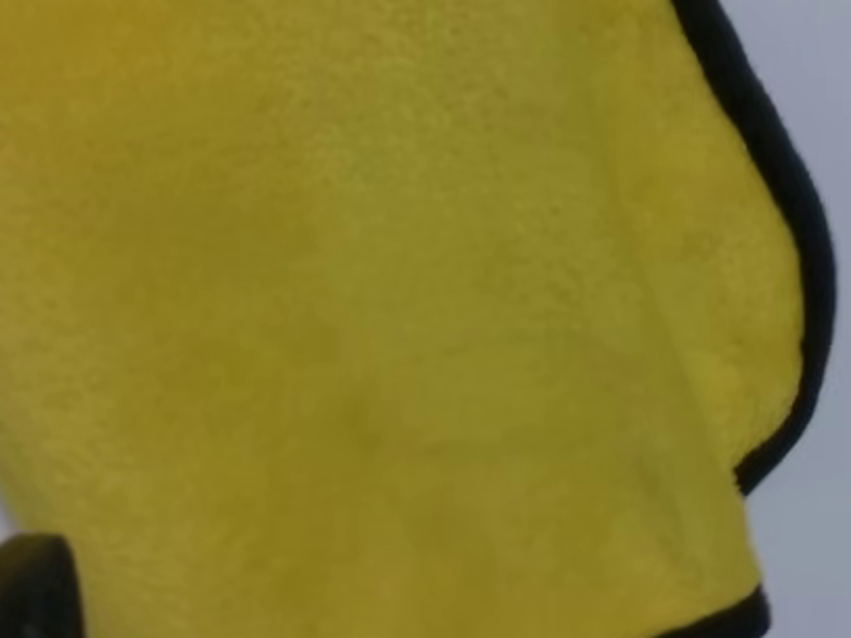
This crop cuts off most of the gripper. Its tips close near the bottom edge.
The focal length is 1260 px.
Prompt: How much does the wrist need to advance for the fingertips to be even with the towel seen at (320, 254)?
A) 2.3 centimeters
B) 3.9 centimeters
C) 6.4 centimeters
D) 10.6 centimeters
Response: D

Prompt: Within 2 centimeters, is the end effector aimed at the towel?
A) No
B) Yes
Response: A

